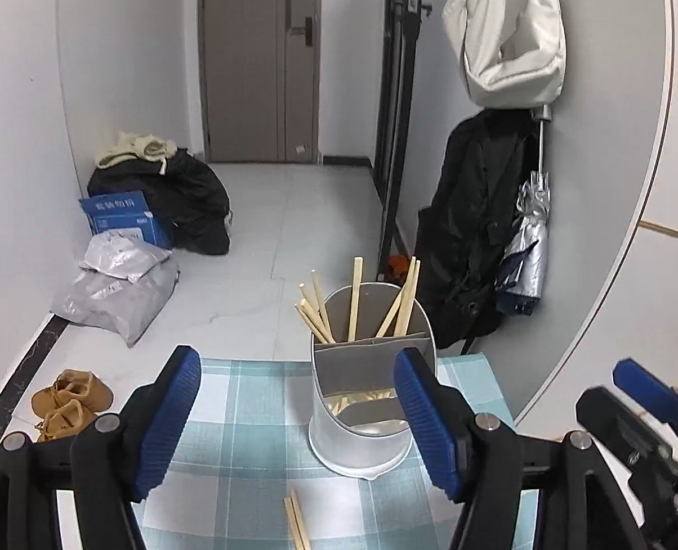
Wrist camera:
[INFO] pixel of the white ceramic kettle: Not in the image.
[INFO] nearer to lens (pixel 214,162 / pixel 41,239): Pixel 41,239.
[INFO] grey utensil holder (x, y): 367,391
[INFO] white bag pixel: 505,25
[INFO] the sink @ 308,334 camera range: Not in the image.
